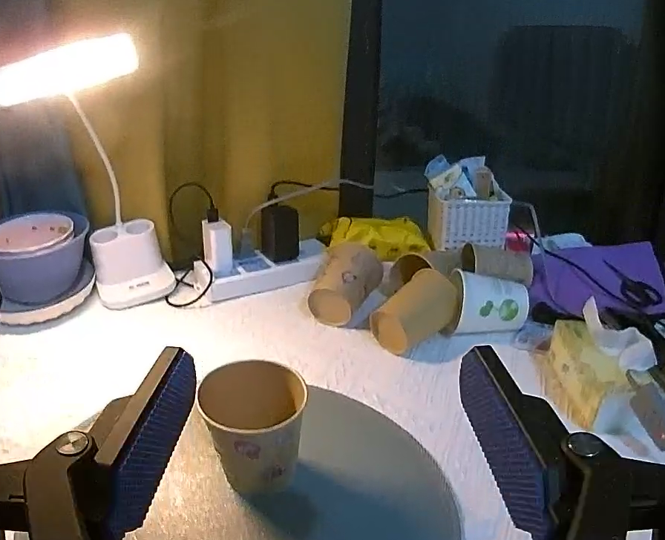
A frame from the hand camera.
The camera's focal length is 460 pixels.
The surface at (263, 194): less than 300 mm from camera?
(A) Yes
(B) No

(B) No

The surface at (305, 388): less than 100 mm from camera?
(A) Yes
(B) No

(B) No

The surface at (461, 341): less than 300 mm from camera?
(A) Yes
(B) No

(B) No

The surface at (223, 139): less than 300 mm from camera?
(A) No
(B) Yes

(A) No

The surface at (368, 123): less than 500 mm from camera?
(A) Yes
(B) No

(B) No

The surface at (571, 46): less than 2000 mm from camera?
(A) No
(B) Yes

(B) Yes

